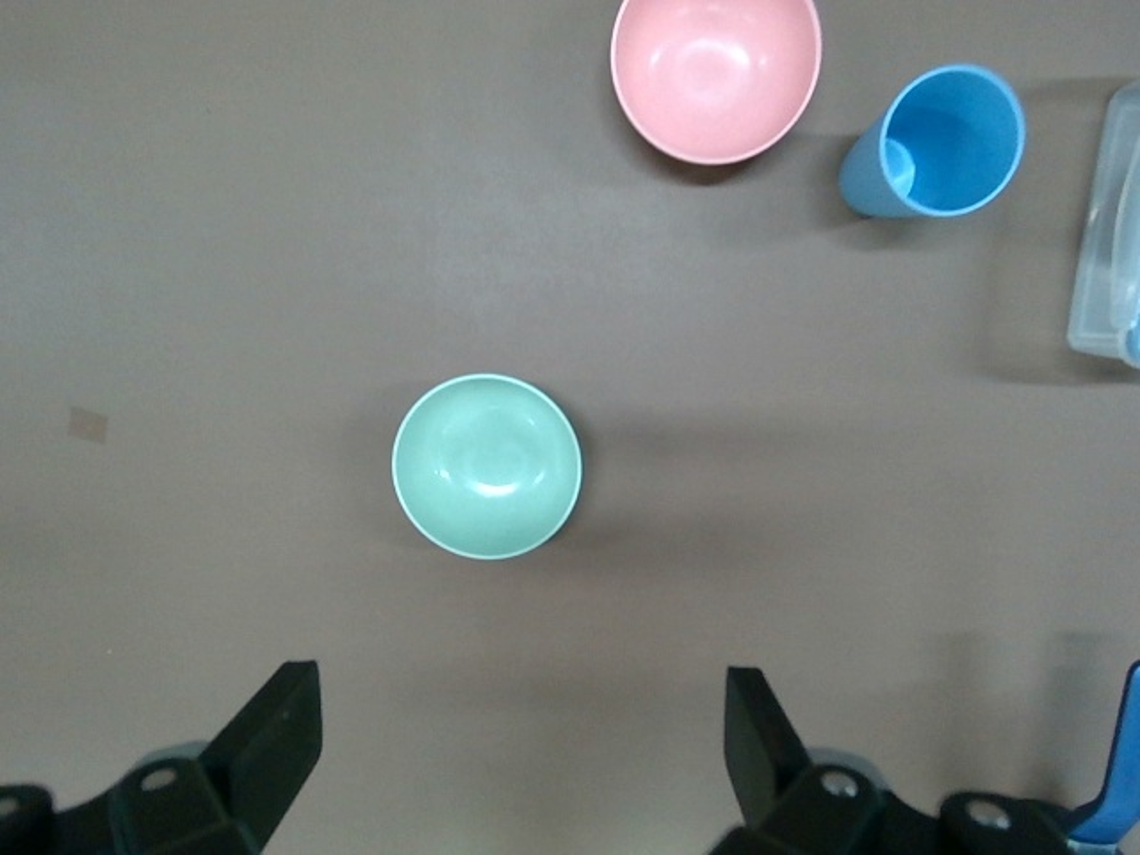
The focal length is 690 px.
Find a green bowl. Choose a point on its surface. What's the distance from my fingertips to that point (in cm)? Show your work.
Where the fingertips would meet: at (529, 681), depth ≈ 16.4 cm
Green bowl: at (485, 455), depth ≈ 53.9 cm
Forward = object depth - fingertip depth = 53.9 - 16.4 = 37.5 cm
Right of the fingertips ≈ -5.9 cm
Down from the fingertips ≈ -4.0 cm
Total distance = sqrt(forward^2 + right^2 + down^2) = sqrt(37.5^2 + (-5.9)^2 + (-4.0)^2) = 38.2 cm
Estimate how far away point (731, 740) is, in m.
0.142
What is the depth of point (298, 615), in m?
0.568
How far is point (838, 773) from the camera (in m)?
0.106
